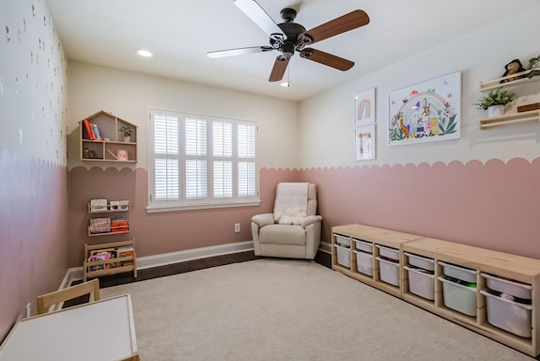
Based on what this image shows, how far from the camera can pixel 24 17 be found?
166 centimetres

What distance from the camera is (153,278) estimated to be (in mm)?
3351

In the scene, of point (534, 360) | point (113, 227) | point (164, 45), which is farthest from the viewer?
point (113, 227)

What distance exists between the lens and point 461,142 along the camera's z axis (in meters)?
2.66

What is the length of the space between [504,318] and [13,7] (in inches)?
146

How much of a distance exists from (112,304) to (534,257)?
3125mm

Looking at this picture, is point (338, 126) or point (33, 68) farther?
point (338, 126)

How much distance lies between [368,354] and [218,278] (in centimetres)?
193

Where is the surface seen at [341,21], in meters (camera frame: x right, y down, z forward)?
(0.50, -1.10, 1.83)

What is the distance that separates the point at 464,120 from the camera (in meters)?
2.62

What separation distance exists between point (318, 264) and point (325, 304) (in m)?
1.16

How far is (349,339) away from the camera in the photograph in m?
2.06

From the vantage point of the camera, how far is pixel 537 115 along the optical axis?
2.09 meters

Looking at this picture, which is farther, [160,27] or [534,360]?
[160,27]

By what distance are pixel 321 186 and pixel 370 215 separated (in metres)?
1.06

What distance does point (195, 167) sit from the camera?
4.11 metres

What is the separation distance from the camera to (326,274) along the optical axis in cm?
340

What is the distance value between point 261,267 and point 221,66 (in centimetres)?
267

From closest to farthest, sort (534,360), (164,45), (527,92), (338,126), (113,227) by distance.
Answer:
(534,360)
(527,92)
(164,45)
(113,227)
(338,126)

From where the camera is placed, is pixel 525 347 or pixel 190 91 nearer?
pixel 525 347

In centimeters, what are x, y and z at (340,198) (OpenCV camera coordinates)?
(109, 28, 417)

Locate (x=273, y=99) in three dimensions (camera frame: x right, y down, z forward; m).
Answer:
(0.07, -1.45, 4.80)

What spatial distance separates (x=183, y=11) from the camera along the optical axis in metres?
2.27
